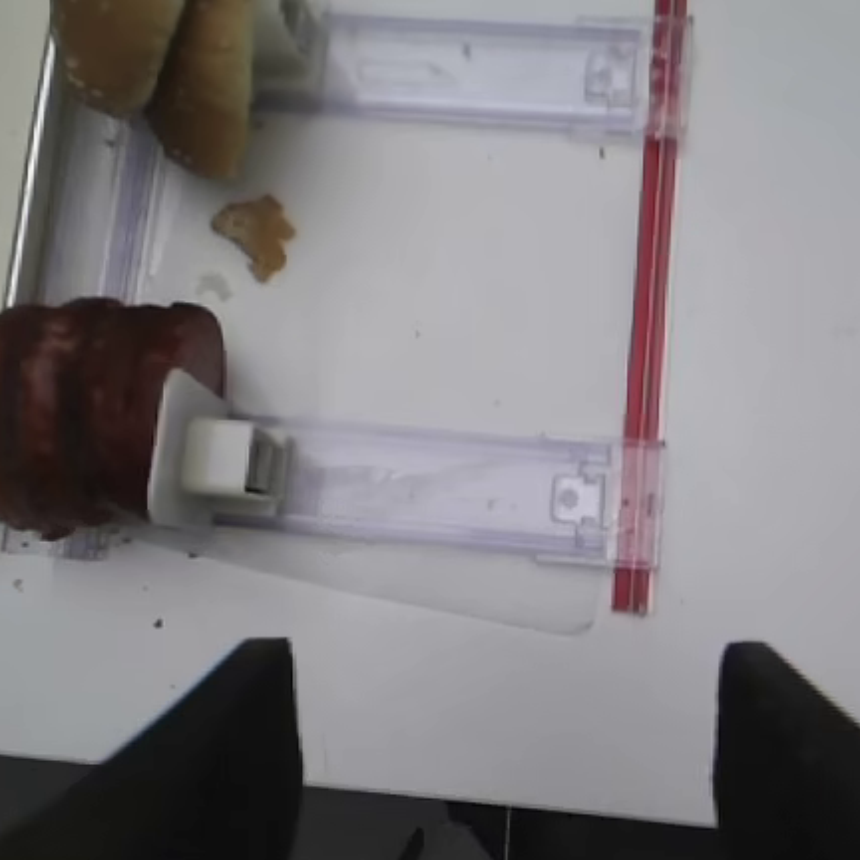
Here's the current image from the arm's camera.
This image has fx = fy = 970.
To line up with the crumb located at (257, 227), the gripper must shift left.
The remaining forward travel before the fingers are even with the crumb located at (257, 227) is 207 millimetres.
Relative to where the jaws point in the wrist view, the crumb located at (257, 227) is 27 millimetres up.
